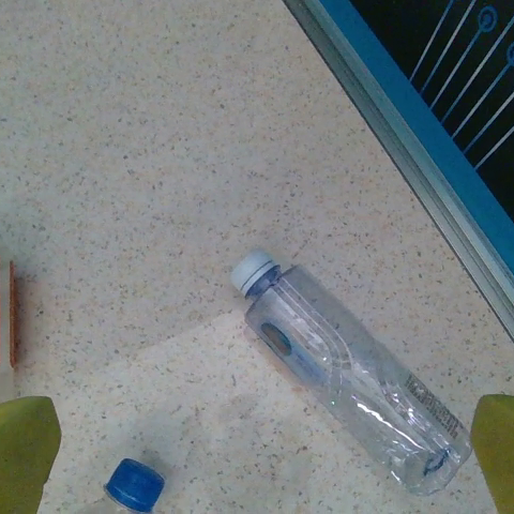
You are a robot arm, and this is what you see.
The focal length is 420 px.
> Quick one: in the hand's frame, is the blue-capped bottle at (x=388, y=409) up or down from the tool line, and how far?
Down 115 mm.
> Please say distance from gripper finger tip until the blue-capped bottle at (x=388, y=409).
Approx. 179 mm.
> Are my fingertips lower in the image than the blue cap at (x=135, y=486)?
No.
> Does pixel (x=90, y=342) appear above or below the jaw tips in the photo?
Above.
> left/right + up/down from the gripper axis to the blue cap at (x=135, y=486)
Left 70 mm, then down 144 mm.
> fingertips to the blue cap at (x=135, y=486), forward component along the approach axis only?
Approx. 84 mm.
